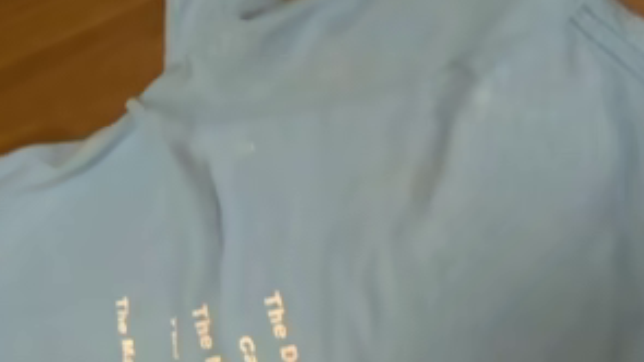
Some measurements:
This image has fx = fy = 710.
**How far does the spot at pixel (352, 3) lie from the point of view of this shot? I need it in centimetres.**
34.8 cm

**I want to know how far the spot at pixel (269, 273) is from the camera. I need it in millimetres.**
346 mm

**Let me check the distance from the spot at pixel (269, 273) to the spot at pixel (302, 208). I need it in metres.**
0.036 m

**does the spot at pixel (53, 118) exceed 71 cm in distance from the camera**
no

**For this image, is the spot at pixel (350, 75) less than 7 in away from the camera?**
no

